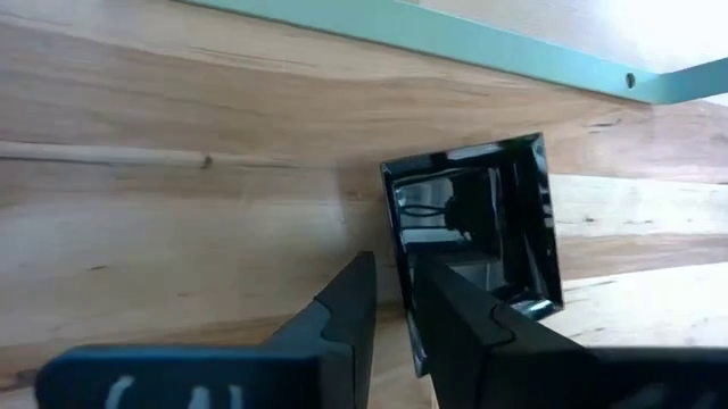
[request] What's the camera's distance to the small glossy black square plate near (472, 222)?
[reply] 4.5 inches
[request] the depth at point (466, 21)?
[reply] 5.0 inches
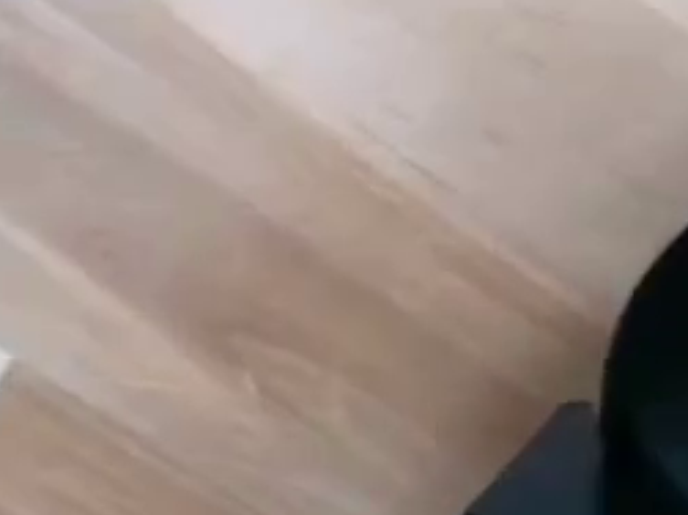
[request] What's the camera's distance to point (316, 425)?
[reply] 5.1 inches
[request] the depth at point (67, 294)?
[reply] 5.3 inches
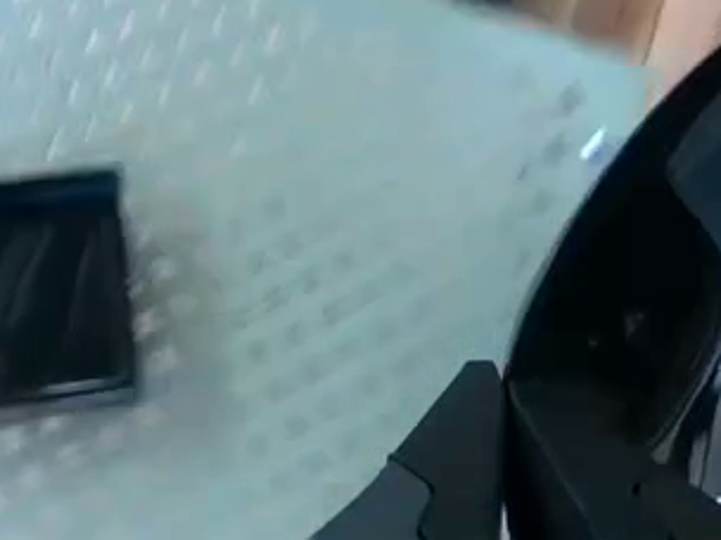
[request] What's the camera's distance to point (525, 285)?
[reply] 8.4 inches
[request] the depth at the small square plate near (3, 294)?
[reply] 8.2 inches
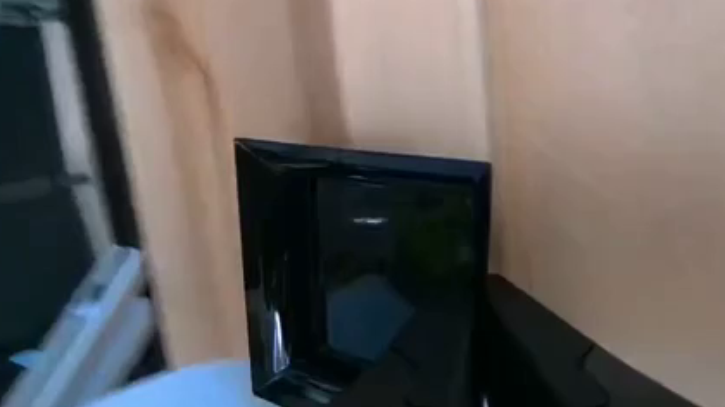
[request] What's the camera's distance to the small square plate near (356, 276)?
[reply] 4.7 inches
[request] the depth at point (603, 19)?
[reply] 3.4 inches
